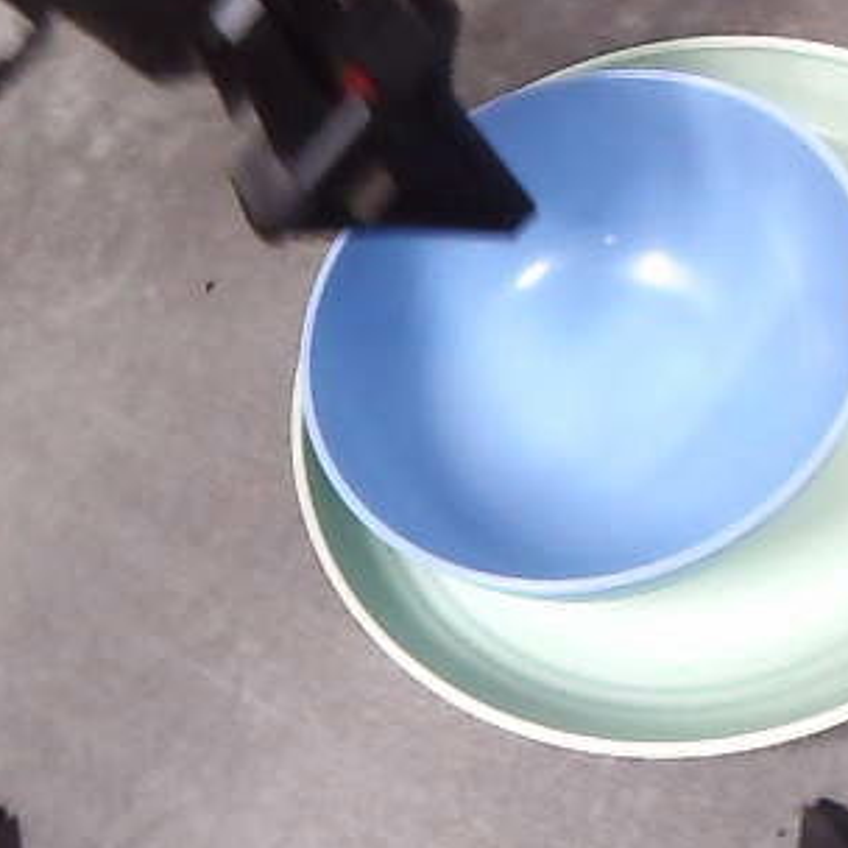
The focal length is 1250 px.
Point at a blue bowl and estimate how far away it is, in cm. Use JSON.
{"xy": [564, 405], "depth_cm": 35.0}
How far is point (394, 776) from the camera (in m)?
0.327
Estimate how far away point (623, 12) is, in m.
0.394
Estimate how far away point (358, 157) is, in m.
0.280
